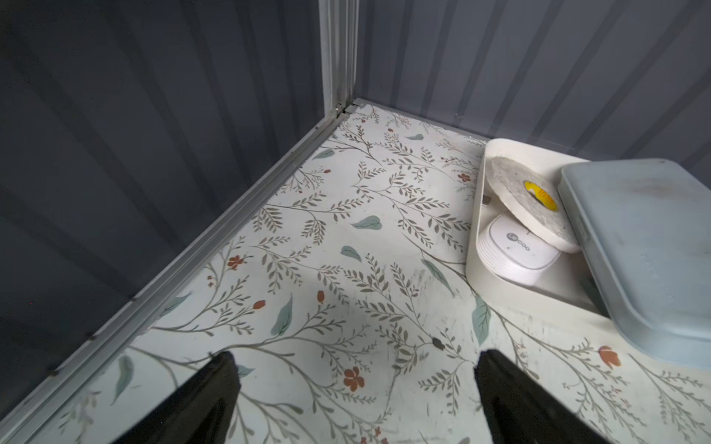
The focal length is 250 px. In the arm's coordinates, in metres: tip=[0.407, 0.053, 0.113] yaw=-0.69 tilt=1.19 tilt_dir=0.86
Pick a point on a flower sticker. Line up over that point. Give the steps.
Flower sticker: pixel (351, 381)
Going straight down, the gripper lands at: (347, 403)
Gap right in the image ~ 0.003 m
Gap up in the image ~ 0.012 m
Image right, in the arm's axes = (cos(yaw), sin(yaw)) = (cos(-0.69), sin(-0.69)) = (0.771, -0.637)
Image up, in the arm's axes = (-sin(yaw), cos(yaw)) = (0.637, 0.771)
Move = gap right * image right + gap up * image up = 0.003 * (0.771, -0.637) + 0.012 * (0.637, 0.771) = (0.010, 0.007) m
Goal = tip + move = (0.407, 0.053) + (0.010, 0.007) = (0.417, 0.060) m
Distance to move = sqrt(0.010**2 + 0.007**2) = 0.012 m
Lined up before the move (within 0.02 m)? 0.012 < 0.02, so yes
